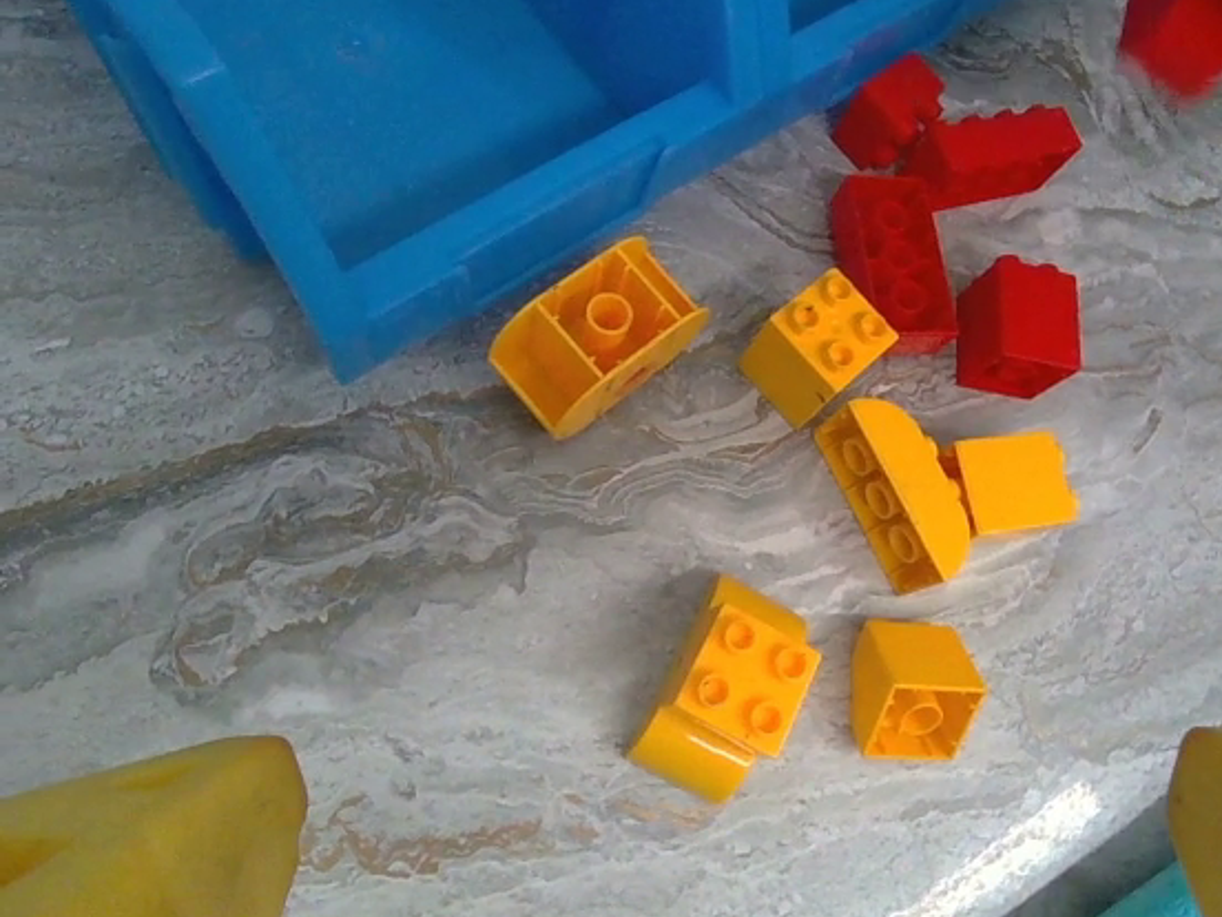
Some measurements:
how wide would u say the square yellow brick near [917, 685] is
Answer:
1.6 inches.
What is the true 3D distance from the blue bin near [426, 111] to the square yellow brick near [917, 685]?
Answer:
9.8 inches.
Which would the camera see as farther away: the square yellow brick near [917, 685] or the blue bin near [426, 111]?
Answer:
The blue bin.
